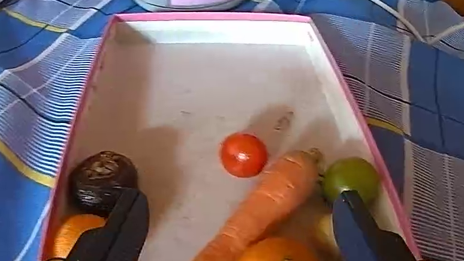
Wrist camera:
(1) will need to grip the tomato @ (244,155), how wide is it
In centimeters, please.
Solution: It's about 2.9 centimeters across.
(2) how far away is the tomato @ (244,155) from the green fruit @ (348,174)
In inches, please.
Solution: I'd say 2.5 inches.
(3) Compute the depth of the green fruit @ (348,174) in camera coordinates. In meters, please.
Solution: Its depth is about 0.205 meters.
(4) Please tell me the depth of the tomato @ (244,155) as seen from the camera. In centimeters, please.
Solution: Roughly 21.8 centimeters.
